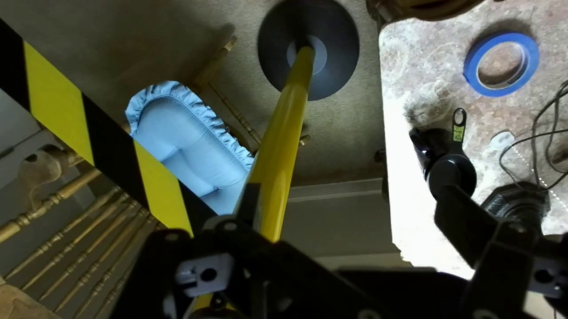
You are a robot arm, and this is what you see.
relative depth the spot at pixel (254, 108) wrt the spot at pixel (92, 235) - 13.9 inches
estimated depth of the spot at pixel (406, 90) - 24.1 inches
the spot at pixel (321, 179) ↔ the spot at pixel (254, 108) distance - 17.2 inches
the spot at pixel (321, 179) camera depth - 57.1 inches
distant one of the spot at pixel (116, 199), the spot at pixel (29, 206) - the spot at pixel (116, 199)
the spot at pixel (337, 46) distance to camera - 42.9 inches
